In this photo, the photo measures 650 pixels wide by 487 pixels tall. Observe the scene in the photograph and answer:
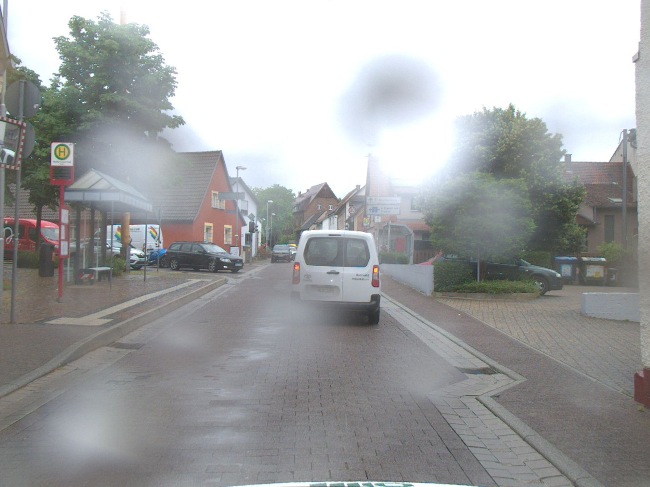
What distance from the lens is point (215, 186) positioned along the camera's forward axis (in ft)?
159

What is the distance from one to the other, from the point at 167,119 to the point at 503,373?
18.6 m

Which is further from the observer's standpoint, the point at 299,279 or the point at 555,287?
the point at 555,287

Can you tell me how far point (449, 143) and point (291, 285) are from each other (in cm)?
2801

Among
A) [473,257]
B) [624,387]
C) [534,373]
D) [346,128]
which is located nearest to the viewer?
[624,387]

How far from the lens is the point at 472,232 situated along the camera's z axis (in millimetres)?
19822

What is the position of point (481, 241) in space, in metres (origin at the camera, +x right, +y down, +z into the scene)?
(4.63, -0.06, 19.38)

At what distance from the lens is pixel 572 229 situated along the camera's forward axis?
34.7m

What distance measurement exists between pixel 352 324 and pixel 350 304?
45cm

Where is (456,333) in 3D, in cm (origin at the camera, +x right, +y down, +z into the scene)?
(235, 154, 1170)

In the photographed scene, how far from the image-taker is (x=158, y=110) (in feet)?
80.6

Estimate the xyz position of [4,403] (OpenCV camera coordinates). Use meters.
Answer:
(-3.14, 1.50, 6.45)

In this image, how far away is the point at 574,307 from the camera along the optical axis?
16.5 metres

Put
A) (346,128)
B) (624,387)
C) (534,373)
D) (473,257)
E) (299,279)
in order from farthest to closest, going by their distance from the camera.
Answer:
(346,128), (473,257), (299,279), (534,373), (624,387)

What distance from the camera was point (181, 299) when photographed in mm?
16332

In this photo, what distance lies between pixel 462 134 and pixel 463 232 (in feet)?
62.1

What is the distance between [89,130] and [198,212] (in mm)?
23836

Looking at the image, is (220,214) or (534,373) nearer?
(534,373)

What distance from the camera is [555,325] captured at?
42.7 feet

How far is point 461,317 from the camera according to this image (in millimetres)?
14049

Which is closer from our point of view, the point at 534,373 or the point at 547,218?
the point at 534,373

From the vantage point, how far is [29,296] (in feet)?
50.7

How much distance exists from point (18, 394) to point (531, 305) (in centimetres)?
1300
